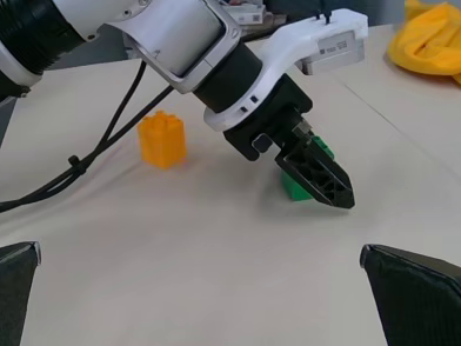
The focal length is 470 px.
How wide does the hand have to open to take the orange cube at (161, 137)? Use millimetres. approximately 41 mm
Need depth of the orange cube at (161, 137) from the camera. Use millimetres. approximately 402 mm
